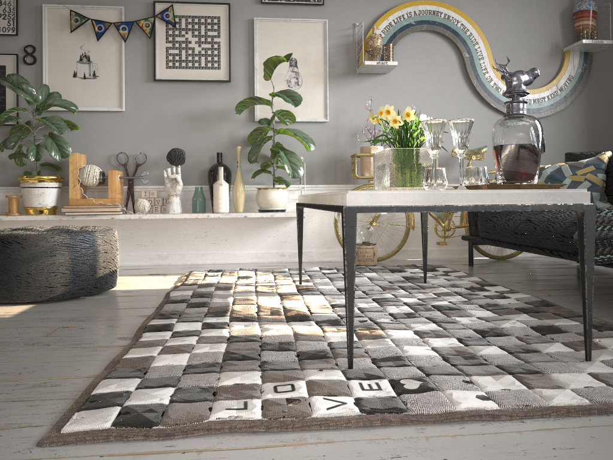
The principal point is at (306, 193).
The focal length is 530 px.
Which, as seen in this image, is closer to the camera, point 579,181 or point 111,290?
point 111,290

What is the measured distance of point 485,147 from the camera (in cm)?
402

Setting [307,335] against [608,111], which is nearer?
[307,335]

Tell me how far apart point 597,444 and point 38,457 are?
108 centimetres

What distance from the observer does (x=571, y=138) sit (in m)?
4.40

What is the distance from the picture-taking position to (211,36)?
4.07 metres

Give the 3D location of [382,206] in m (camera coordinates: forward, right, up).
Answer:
(1.45, 0.21, -0.04)

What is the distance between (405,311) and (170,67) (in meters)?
2.75

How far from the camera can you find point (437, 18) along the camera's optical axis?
13.9 feet

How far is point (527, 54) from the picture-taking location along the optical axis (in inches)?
172

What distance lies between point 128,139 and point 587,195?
3326 mm

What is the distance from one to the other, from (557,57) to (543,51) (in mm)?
131

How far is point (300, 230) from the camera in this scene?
9.35 feet

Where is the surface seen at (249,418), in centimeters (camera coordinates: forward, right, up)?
(113, -12, -48)

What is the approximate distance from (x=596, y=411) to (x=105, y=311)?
193 centimetres

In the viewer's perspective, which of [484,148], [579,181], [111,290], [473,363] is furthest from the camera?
[484,148]

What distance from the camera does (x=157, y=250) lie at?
4029 millimetres

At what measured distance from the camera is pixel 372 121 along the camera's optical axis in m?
2.25

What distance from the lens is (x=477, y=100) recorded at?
432cm

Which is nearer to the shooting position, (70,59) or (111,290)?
(111,290)

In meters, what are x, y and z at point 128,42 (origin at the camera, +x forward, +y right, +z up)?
(4.02, -1.35, 1.15)

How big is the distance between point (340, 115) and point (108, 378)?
123 inches

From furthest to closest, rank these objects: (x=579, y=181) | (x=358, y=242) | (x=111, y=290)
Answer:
(x=358, y=242)
(x=579, y=181)
(x=111, y=290)
